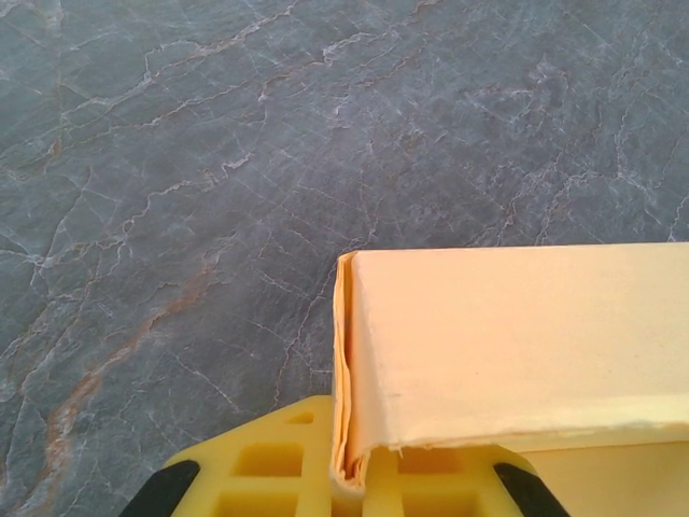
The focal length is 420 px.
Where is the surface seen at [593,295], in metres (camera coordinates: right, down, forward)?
(0.044, 0.006, 0.073)

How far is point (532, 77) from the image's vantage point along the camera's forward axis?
265 mm

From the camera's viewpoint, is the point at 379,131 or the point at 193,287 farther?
the point at 379,131

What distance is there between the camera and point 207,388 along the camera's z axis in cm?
15.1

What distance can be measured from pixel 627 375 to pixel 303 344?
0.118 meters

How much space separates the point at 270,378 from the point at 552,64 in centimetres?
26.7

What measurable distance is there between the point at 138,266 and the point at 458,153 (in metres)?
0.165

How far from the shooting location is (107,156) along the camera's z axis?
7.18 inches

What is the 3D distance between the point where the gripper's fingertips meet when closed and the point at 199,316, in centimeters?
8.8

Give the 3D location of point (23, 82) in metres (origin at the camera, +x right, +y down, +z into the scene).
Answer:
(-0.143, -0.080, 0.190)

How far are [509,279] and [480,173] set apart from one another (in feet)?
0.524

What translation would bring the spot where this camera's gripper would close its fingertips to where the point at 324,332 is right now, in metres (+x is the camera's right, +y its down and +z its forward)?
(-0.007, -0.006, 0.075)

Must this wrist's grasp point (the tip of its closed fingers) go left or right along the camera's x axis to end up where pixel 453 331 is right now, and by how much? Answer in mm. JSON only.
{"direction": "right", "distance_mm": 17}

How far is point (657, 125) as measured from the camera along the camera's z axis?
270mm

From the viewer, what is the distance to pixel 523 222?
213 mm

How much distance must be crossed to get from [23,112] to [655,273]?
0.233m

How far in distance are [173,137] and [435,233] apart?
0.129 metres

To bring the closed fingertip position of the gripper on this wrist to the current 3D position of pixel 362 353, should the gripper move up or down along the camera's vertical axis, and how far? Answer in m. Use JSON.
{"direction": "up", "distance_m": 0.020}

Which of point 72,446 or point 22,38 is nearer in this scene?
point 72,446

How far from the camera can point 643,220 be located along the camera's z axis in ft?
0.758

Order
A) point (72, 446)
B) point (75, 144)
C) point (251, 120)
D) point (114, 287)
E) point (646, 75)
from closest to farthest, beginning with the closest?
point (72, 446) → point (114, 287) → point (75, 144) → point (251, 120) → point (646, 75)

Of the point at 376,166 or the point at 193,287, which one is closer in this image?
the point at 193,287

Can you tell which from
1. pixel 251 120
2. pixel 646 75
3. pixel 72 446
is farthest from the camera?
pixel 646 75

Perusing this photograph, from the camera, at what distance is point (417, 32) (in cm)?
26.1

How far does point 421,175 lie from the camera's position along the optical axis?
213 mm

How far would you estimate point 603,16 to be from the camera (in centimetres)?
31.4

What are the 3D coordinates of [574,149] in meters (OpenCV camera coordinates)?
(0.137, -0.064, 0.245)
